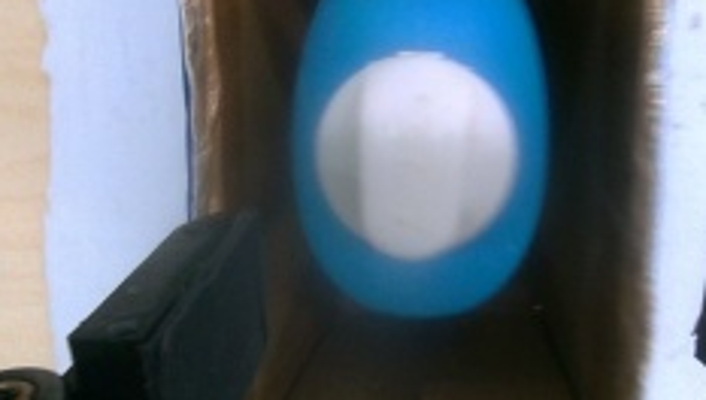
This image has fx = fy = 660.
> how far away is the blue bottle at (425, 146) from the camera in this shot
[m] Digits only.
0.101
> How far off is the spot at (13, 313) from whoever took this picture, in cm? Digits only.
35.7
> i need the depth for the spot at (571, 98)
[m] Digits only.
0.188
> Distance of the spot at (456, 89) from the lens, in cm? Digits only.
10.4
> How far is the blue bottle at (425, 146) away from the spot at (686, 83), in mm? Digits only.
231
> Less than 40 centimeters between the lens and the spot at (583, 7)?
Yes.
